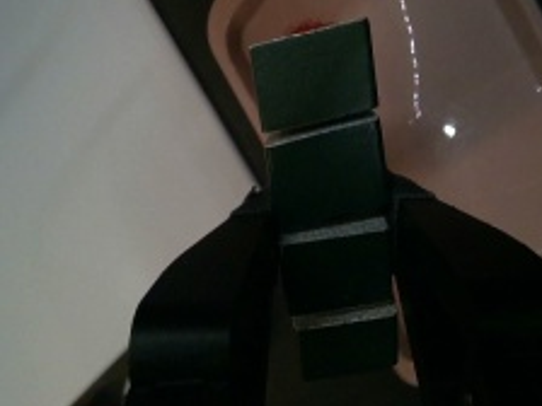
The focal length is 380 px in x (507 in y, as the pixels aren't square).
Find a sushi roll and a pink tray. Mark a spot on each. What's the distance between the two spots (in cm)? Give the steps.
Sushi roll: pixel (327, 155), depth ≈ 10.7 cm
Pink tray: pixel (482, 35), depth ≈ 22.0 cm
Difference in the image plane ≈ 10.8 cm
Depth difference = 22.0 − 10.7 = 11.3 cm
Total distance = √(difference in the image plane² + depth difference²) = √(10.8² + 11.3²) = 15.6 cm
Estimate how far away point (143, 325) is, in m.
0.072
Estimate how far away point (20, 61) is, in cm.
26.8
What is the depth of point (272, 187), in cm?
10.9
